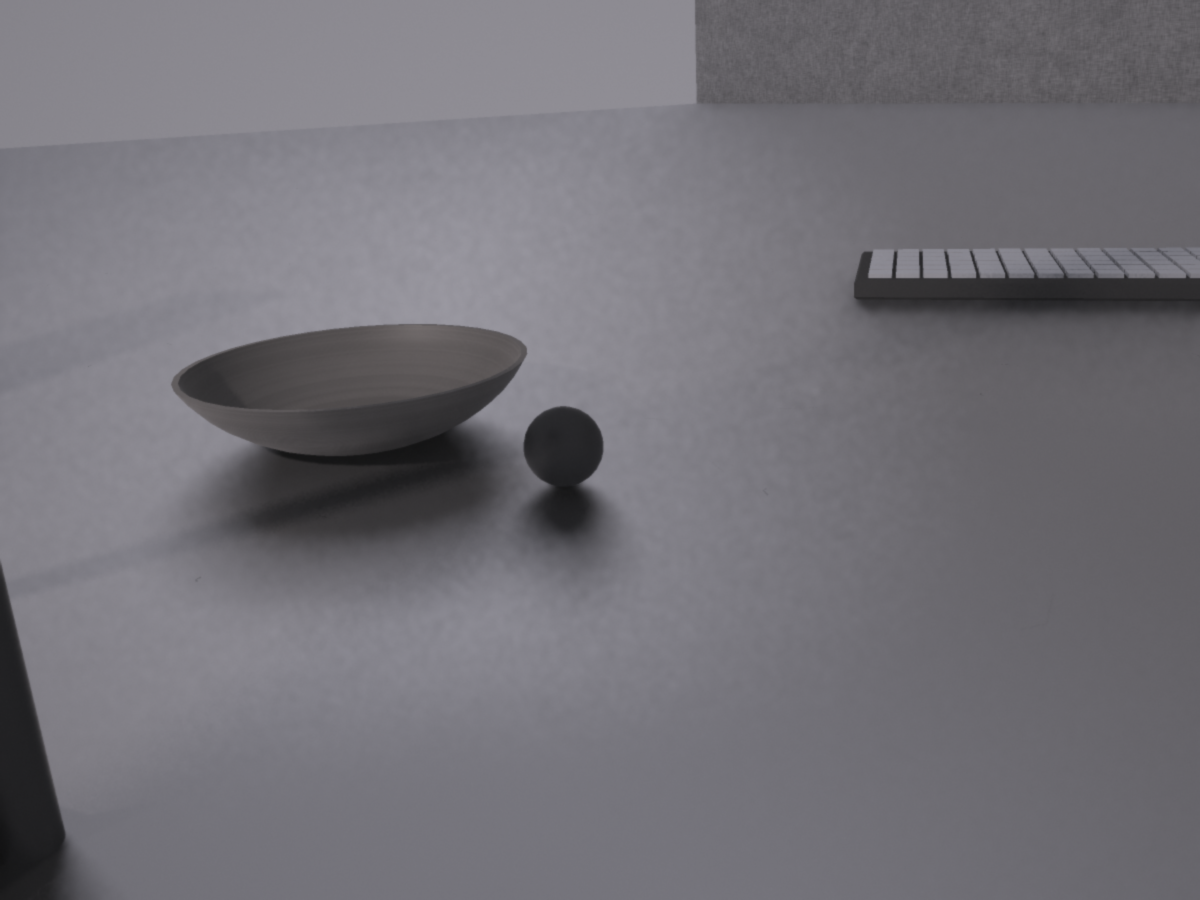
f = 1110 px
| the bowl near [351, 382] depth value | 598 mm |
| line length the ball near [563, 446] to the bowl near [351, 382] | 199 mm |
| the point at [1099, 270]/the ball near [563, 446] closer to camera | the ball near [563, 446] |
